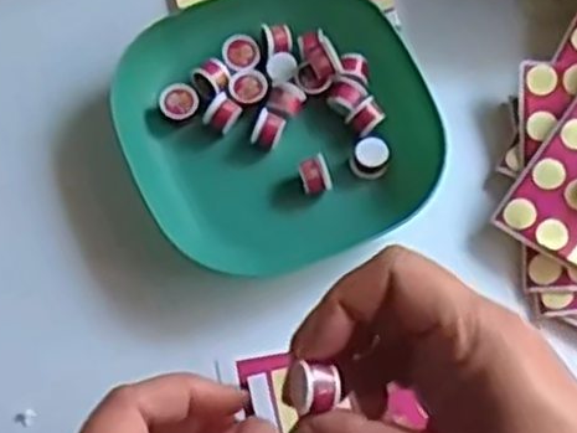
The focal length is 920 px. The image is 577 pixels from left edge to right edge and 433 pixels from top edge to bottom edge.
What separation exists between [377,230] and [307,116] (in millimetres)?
65

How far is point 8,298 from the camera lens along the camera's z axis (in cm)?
46.1

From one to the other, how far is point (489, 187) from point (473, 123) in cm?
3.4

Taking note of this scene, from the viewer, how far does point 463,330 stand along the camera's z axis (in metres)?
0.276

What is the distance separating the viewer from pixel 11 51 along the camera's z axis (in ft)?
1.591

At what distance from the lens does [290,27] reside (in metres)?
0.448

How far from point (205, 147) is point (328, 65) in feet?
0.223

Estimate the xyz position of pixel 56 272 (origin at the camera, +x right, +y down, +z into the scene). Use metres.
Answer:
(-0.120, 0.029, 0.473)

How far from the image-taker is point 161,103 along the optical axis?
432 millimetres

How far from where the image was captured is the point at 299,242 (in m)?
0.421

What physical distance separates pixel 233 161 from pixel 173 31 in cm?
6.9

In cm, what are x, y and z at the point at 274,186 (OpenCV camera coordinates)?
(-0.6, -1.3, 42.8)

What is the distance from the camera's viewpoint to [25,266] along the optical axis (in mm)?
468

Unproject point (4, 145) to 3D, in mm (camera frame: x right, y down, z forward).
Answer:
(-147, -36, 479)

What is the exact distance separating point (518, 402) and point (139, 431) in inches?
4.55

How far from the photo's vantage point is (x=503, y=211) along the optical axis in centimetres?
41.9

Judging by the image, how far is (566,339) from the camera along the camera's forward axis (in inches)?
16.03
